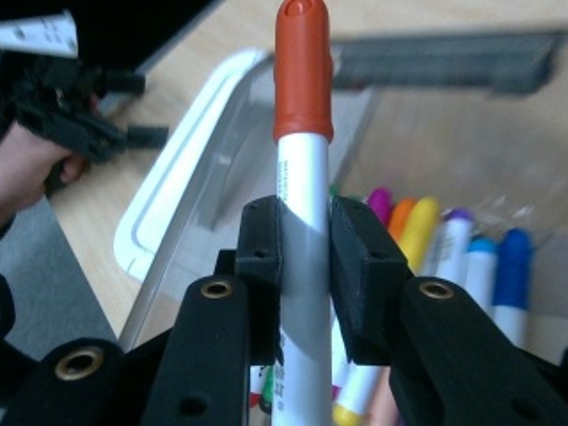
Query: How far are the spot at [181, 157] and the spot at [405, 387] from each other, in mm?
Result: 325 millimetres
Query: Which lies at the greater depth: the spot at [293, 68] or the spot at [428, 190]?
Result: the spot at [428, 190]
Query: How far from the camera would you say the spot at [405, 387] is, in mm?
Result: 68 millimetres
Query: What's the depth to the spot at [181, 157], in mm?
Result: 359 millimetres
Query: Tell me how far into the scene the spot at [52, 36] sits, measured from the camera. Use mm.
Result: 300 millimetres
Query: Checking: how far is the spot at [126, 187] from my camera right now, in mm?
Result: 377 millimetres
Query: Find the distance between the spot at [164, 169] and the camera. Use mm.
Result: 359 millimetres
